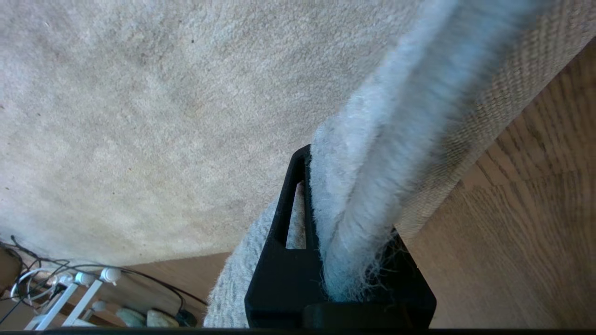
Prompt: How much larger is the depth of the surface at (31, 265) than that of the surface at (438, 260) (centimeters)? A rough figure will do.
Response: 59

Prompt: depth check: the surface at (535, 176) beyond the surface at (113, 272)? Return a boolean.
Response: False

Prompt: Estimate the camera's range to the surface at (468, 219). Report lengths in centimeters. A rough figure will do.
Response: 39

Prompt: Determine whether the surface at (333, 38) or the surface at (294, 88) is closer to the camera.
Response: surface at (333, 38)

Prompt: Q: distance between the surface at (113, 272) and the surface at (333, 38) (centimeters)? A rough figure will do.
Response: 96

Prompt: What's the as-the-crow-flies distance from the surface at (535, 176) to the surface at (438, 260) (centimeters)? A rough figure will do.
Response: 22

Prompt: So how far is the surface at (294, 88) from the surface at (468, 219) (centimeters)? A rough figure will do.
Response: 28

